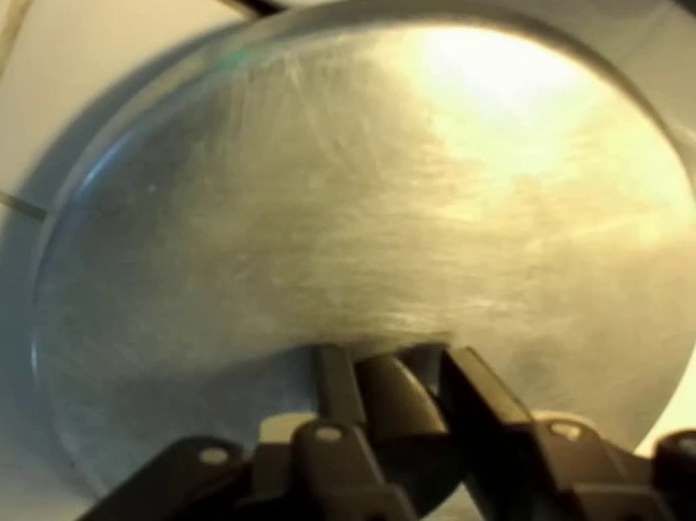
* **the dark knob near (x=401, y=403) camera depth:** 0.15 m
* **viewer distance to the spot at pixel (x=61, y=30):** 0.15 m
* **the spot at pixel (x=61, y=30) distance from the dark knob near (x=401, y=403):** 0.10 m
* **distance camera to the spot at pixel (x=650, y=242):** 0.17 m
